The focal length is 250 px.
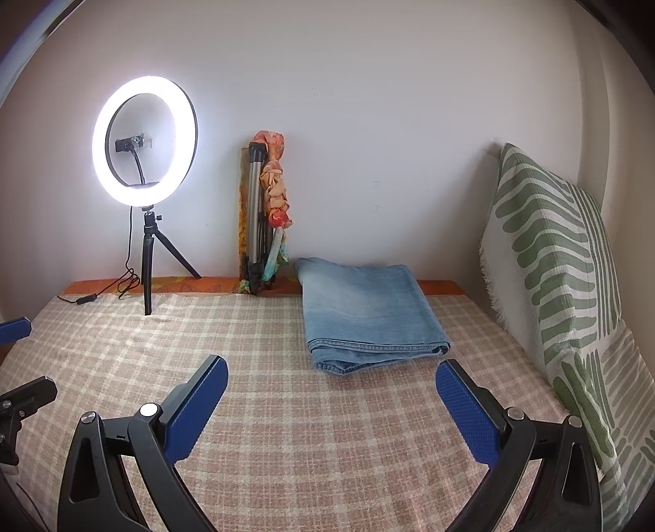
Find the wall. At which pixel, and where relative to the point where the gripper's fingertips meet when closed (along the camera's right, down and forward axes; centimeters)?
[368, 122], offset (7.8, -36.3, 32.1)

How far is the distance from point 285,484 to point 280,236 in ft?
1.361

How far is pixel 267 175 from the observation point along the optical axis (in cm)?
41.8

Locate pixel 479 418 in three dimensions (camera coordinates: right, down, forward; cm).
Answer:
(5.0, 4.6, 6.5)

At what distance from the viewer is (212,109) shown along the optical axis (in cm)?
38.0

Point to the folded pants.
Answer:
(370, 313)

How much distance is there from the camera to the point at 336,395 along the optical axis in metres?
0.323

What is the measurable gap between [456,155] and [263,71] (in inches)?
18.73

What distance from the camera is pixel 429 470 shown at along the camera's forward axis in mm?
221

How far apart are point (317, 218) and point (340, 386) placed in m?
0.351

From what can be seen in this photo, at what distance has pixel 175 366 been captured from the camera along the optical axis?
1.050 ft

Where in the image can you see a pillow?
(556, 262)

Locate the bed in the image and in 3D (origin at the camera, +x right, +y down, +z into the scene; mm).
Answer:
[286,429], at (-54, 183, 268)

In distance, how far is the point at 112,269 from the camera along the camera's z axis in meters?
0.484

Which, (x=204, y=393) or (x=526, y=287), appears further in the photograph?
(x=526, y=287)

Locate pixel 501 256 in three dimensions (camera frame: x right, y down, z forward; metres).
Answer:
(0.415, -0.057, 0.512)

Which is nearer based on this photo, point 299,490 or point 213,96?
point 299,490

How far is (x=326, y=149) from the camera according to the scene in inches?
18.42

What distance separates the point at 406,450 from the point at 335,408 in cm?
10.9

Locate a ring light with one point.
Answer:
(145, 141)

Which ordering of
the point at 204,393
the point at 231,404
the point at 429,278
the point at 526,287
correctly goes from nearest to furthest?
the point at 204,393 < the point at 231,404 < the point at 526,287 < the point at 429,278

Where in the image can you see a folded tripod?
(256, 216)

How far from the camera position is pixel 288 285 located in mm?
562
